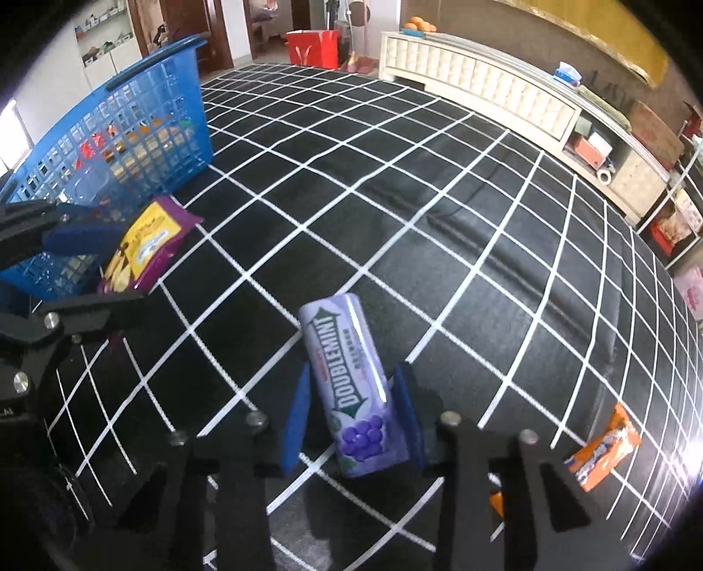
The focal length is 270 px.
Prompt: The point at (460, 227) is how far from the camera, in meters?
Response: 0.167

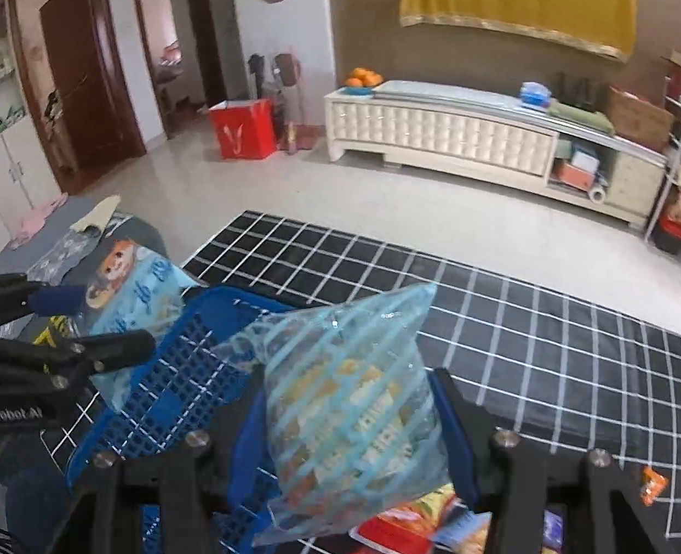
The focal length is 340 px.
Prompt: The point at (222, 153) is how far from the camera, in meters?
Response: 2.000

